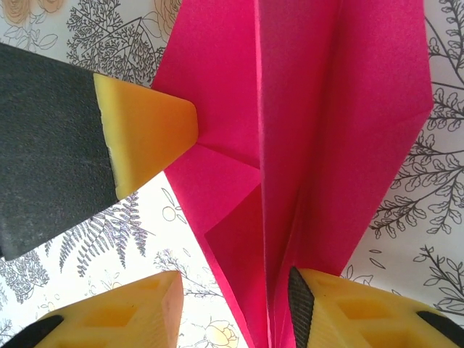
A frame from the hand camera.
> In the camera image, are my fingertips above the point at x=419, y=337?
Yes.
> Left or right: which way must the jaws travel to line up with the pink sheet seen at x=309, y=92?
Looks like right.
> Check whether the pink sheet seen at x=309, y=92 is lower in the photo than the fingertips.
No.
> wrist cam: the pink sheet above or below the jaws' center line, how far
Approximately 0.059 metres up.
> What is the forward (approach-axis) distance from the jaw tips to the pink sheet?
Looks like 0.013 metres.
